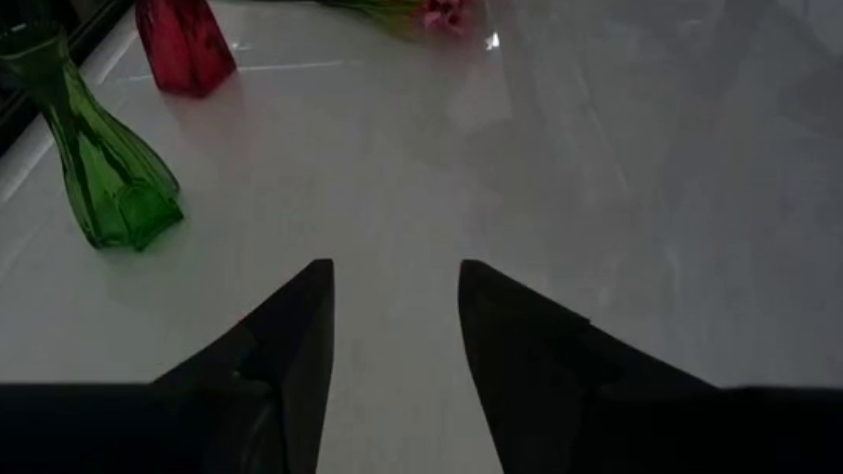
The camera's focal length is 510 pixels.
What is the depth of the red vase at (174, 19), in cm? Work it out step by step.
Physical span ≈ 5.6 cm
Edge pixels: (141, 35), (207, 5)
Apparent span = sqrt((207 - 141)^2 + (35 - 5)^2) = 72 px
Distance from the camera = focal length * physical span / apparent span = 510 * 5.6 / 72 = 39.7 cm
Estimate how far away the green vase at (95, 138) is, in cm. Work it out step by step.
Physical span ≈ 13.1 cm
Edge pixels: (38, 23), (148, 243)
Apparent span = sqrt((148 - 38)^2 + (243 - 23)^2) = 246 px
Distance from the camera = focal length * physical span / apparent span = 510 * 13.1 / 246 = 27.2 cm
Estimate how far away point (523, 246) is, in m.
0.272
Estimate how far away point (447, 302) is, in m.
0.254
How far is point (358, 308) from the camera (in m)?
0.258
